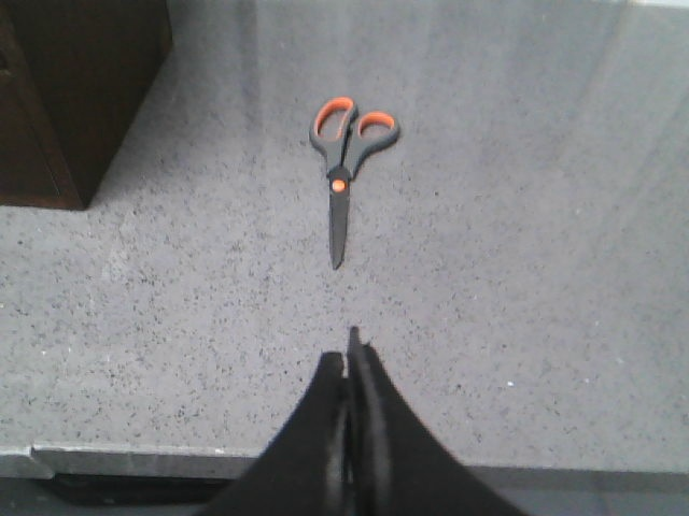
So how far away from us is the spot at pixel column 205, row 334 in this picture? (Unit: millimetres) A rough figure will do. Number only.
325
So how far away from us is the spot at pixel column 165, row 187 in this picture? (Unit: millimetres) A rough figure will do. Number only.
408
So how far away from us is the spot at pixel column 614, row 295 in this picture? (Unit: millimetres) A rough figure will do. Number only.
371
So how far away from us is the spot at pixel column 170, row 386 in this picture? (Unit: millimetres) A rough figure will do. Number only.
301
So how far away from us is the spot at pixel column 305, row 311 in this picture? (Unit: millimetres) A rough figure will do. Number only.
343
So how far away from us is the spot at pixel column 437, row 170 in this picture? (Unit: millimetres) A rough figure will do. Number only.
449
What's the straight distance from the spot at pixel column 205, row 334 over to the spot at pixel column 170, row 386? (Unit: millimetres) A rough figure will do. Number only.
37
What is the direct line distance between the spot at pixel column 490, row 34 and the spot at pixel column 437, row 170? (Unit: millimetres) A rough figure will do. Number only.
272
